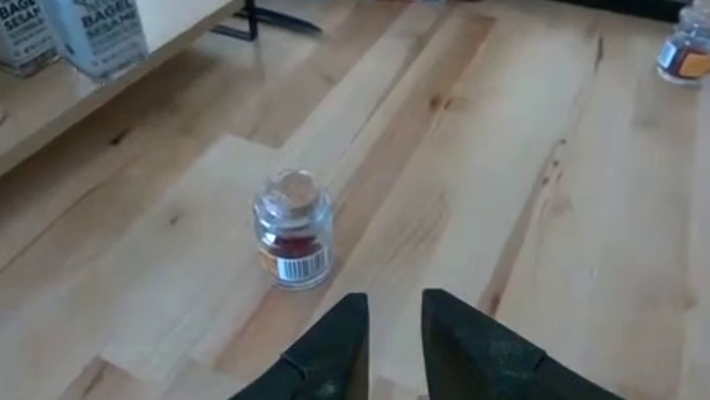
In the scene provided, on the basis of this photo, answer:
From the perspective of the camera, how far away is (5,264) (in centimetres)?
29.9

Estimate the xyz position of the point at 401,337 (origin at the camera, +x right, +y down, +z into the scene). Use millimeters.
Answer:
(24, 71, 269)

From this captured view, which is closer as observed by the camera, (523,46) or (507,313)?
(507,313)

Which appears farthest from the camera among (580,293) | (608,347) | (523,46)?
(523,46)

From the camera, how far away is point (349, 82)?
1.433ft

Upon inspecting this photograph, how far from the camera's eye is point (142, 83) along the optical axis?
0.433 metres

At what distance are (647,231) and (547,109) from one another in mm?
129

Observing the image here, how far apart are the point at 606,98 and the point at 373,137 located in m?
0.193

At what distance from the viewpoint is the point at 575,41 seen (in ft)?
1.608

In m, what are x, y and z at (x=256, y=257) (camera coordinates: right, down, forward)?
(-0.057, 0.034, 0.305)

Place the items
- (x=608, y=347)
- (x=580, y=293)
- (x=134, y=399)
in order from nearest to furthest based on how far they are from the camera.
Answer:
(x=134, y=399)
(x=608, y=347)
(x=580, y=293)

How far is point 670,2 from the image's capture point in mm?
506

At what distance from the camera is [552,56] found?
0.471 metres

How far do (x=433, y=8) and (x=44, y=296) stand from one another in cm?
42.6

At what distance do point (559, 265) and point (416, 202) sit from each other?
0.307 feet

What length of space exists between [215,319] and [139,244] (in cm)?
7.5

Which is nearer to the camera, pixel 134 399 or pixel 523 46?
pixel 134 399

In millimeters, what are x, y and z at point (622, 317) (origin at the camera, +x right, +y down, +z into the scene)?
(142, 63, 280)

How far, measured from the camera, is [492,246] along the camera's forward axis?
0.314 meters

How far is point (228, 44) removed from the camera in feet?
1.569

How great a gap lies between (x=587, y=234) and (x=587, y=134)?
0.103 m

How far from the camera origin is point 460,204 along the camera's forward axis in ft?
1.113

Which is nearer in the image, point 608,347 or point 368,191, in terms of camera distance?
point 608,347
